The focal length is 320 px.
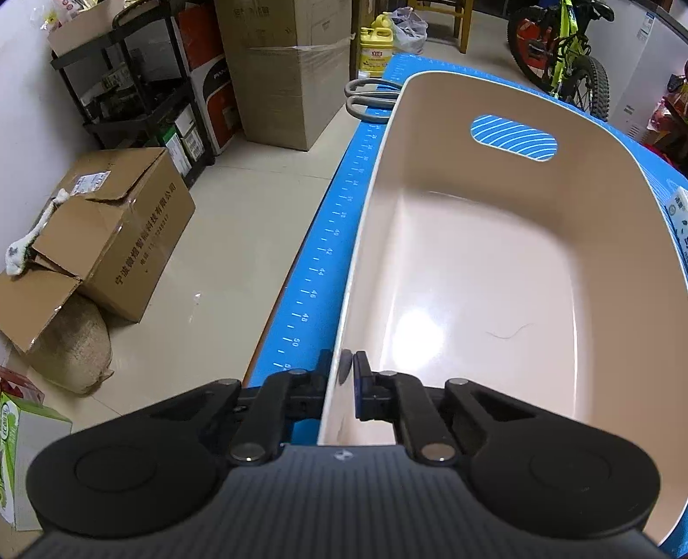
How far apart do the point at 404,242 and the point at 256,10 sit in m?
0.756

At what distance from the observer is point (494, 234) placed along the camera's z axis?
0.269 m

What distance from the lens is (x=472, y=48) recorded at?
1.489 metres

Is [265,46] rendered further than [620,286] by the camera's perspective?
Yes

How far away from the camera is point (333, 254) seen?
25.2 cm

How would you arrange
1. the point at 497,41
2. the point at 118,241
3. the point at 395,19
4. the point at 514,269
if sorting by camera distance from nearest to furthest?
the point at 514,269, the point at 118,241, the point at 395,19, the point at 497,41

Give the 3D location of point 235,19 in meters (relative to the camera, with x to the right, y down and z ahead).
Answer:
(-0.281, -0.674, 0.601)

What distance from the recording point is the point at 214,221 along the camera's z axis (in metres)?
0.848

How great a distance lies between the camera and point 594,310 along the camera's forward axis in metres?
0.208

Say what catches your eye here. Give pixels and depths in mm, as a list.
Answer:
- beige plastic basin (495, 274): 249 mm
- bicycle (561, 49): 707 mm

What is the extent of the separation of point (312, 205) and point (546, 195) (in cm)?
69.2

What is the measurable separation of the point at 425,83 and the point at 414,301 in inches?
6.43

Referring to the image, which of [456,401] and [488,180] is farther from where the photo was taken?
[488,180]

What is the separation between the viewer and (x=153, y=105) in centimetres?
64.9

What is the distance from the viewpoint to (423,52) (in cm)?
138.9

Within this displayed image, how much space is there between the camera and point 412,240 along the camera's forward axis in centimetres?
26.4

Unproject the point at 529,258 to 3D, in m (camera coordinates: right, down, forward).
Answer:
(0.167, -0.019, 0.257)

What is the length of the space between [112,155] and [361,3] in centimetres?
111.5
